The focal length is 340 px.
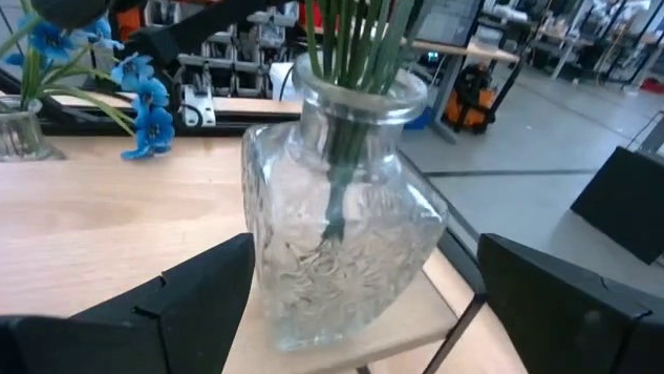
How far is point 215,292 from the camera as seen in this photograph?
7.9 centimetres

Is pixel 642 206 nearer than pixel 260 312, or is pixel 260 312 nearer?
pixel 260 312

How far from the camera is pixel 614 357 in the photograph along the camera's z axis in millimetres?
61

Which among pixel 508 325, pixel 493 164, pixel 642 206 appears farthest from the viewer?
pixel 493 164

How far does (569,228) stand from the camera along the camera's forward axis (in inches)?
84.64

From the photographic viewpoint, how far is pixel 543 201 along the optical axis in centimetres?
238.9

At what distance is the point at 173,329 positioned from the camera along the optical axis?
0.208ft

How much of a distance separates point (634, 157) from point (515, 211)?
702mm

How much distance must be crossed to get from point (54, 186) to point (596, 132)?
4.973 metres

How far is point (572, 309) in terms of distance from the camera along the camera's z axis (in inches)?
2.74

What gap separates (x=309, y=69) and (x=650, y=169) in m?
2.544

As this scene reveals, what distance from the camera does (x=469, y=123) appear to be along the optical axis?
318.7 centimetres

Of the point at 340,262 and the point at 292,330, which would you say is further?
the point at 292,330

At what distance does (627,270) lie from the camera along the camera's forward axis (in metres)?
1.896

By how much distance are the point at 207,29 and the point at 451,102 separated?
9.897 feet

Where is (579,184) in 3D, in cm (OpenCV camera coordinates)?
(200.0, -2.1, 273.1)

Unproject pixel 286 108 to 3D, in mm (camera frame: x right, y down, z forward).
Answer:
(-97, -168, 736)

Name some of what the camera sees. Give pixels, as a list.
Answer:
- clear glass vase (336, 245)
